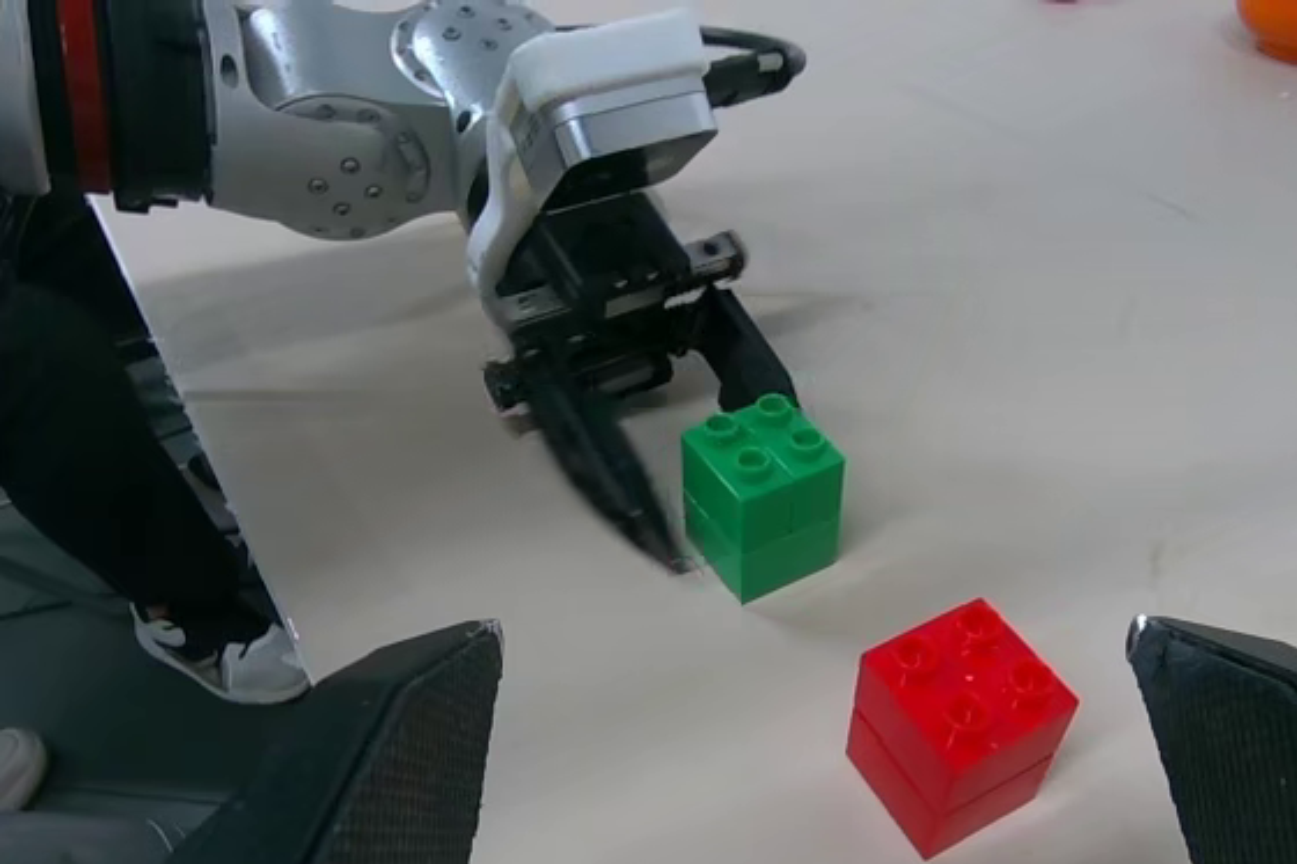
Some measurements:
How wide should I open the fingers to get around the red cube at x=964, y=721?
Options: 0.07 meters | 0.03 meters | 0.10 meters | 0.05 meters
0.05 meters
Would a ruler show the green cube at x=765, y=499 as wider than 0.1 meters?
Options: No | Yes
No
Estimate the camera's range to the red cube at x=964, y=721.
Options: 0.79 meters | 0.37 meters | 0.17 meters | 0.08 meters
0.17 meters
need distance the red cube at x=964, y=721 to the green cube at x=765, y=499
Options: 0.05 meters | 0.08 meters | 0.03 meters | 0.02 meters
0.08 meters
